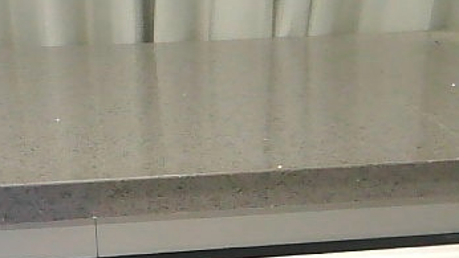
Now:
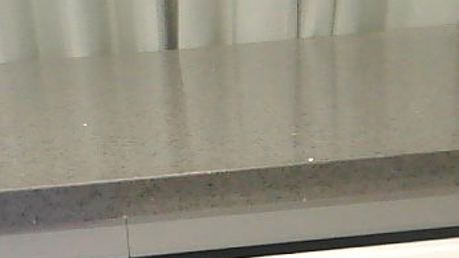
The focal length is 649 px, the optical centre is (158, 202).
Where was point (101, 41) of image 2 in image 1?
[76, 31]
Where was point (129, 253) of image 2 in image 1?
[97, 253]
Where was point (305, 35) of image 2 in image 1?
[281, 34]
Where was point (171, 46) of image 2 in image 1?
[147, 40]
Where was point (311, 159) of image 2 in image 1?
[280, 166]
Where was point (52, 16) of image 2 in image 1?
[27, 3]
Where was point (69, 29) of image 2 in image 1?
[44, 18]
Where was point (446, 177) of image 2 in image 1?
[409, 189]
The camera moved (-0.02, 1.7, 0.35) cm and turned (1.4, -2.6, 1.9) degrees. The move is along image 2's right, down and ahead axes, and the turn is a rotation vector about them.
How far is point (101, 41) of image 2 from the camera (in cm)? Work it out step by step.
Match in image 1: (76, 31)
Lens distortion: small
Corrected for the turn = (76, 31) rotated by (-1.4, 2.6, -1.9) degrees = (101, 51)
Disparity in y = 51 - 41 = 10 px
Pixels from centre = 51 - 202 = -151 px
Depth = (focal length * move down - pixels from centre * move ahead) / disparity = (649 * 1.7 - (-151) * 0.35) / 10 = (1103.3 - (-52.85)) / 10 = 1156.15 / 10 = 115.6 cm
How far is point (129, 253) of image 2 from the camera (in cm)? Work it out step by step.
Match in image 1: (97, 253)
Lens distortion: small
Corrected for the turn = (97, 253) rotated by (-1.4, 2.6, -1.9) degrees = (128, 270)
Disparity in y = 270 - 253 = 17 px
Pixels from centre = 270 - 202 = 68 px
Depth = (focal length * move down - pixels from centre * move ahead) / disparity = (649 * 1.7 - 68 * 0.35) / 17 = (1103.3 - 23.8) / 17 = 1079.5 / 17 = 63.5 cm
